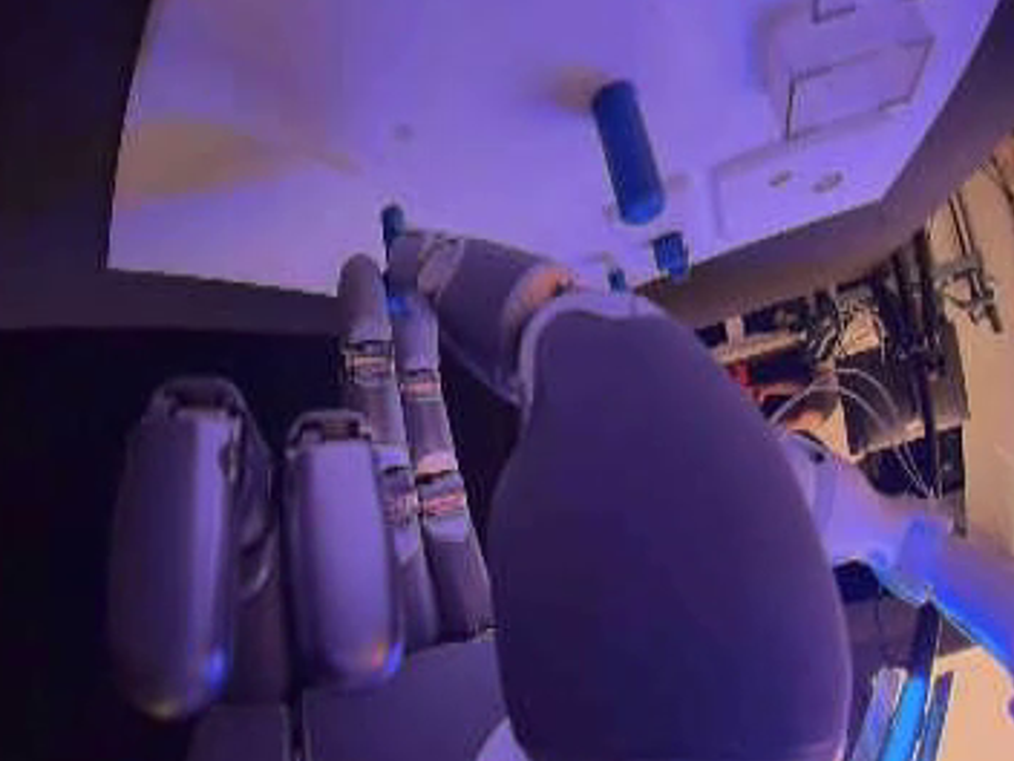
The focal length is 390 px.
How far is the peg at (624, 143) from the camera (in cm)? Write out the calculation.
Actual size ≈ 4.4 cm
Endpoints: (609, 85), (647, 224)
Size in pixels = sqrt((647 - 609)^2 + (224 - 85)^2) = 144 px
Distance = focal length * actual size / size in pixels = 390 * 4.4 / 144 = 11.9 cm
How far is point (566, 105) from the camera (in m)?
0.128
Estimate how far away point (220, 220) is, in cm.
13.2
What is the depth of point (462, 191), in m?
0.171
